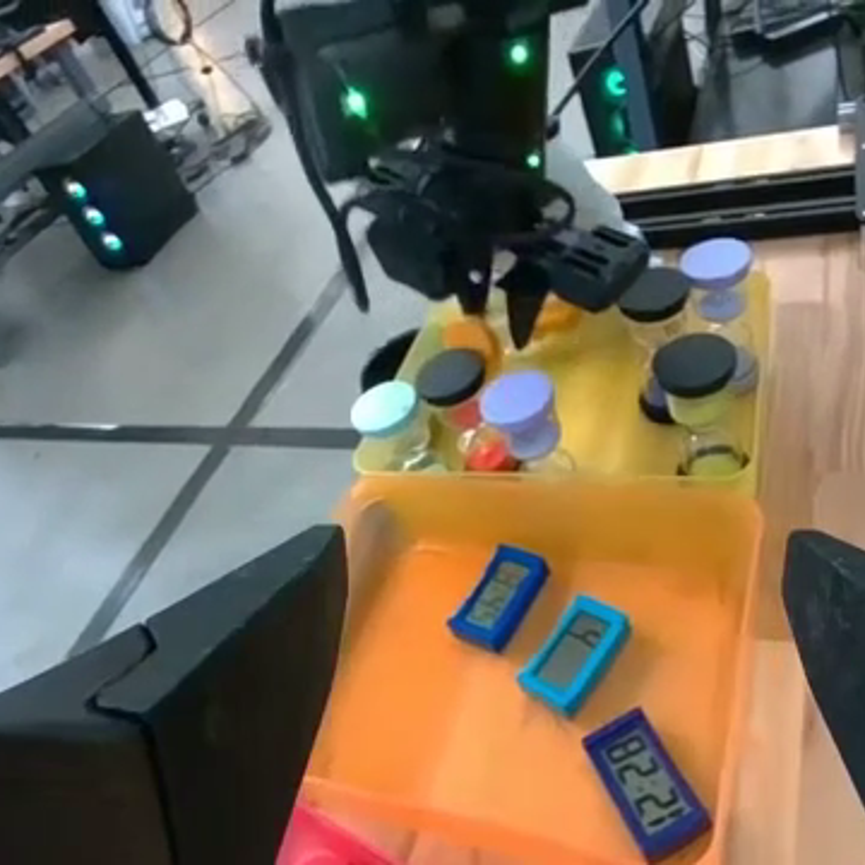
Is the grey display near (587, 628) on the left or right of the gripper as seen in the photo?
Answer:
Right!
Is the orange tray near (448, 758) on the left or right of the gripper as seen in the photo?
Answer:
Left!
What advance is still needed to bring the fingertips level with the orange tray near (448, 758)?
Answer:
It's 9.3 in.
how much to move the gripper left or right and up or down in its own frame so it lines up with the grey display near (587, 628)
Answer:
It's 1.3 in to the right and 7.5 in down.
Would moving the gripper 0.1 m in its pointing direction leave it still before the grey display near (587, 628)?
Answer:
yes
